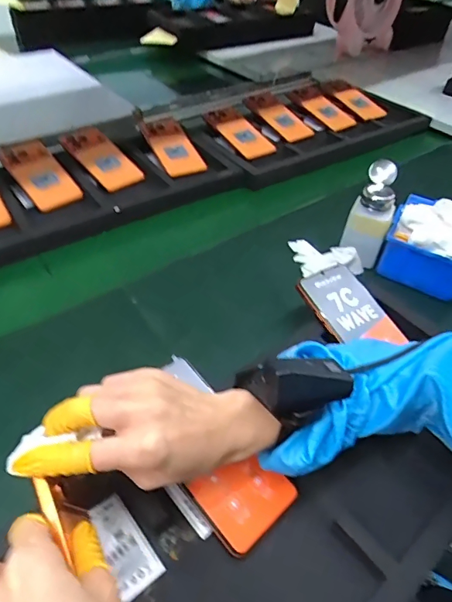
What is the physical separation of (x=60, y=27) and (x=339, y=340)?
127.3 cm

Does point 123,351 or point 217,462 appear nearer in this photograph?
point 217,462

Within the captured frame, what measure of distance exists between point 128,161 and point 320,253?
0.372m

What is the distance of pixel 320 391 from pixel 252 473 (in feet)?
0.360

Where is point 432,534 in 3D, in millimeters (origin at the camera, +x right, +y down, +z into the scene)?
(160, 182, 336)

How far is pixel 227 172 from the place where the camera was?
73.2 cm

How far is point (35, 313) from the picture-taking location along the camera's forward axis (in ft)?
1.850

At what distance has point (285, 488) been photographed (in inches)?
14.21

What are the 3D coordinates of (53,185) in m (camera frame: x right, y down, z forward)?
(-0.270, -0.181, 0.677)

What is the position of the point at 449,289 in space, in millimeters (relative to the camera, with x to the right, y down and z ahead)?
(275, -15, 533)

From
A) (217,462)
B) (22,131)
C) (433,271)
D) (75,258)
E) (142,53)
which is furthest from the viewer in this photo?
(142,53)

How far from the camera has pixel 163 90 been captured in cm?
124.8

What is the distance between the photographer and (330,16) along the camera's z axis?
110.8cm

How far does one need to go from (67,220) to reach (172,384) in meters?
0.400

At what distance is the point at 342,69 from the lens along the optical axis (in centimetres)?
112.3

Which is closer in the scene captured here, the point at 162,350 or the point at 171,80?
the point at 162,350

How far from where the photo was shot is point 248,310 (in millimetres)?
511

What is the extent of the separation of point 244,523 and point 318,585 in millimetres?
68

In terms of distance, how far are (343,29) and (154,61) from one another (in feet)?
1.678

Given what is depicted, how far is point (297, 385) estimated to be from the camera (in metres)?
0.295

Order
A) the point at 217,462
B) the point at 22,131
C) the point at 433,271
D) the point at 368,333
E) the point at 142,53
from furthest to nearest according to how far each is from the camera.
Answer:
the point at 142,53, the point at 22,131, the point at 433,271, the point at 368,333, the point at 217,462

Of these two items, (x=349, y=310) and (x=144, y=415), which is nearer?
(x=144, y=415)

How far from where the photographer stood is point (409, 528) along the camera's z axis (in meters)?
0.340
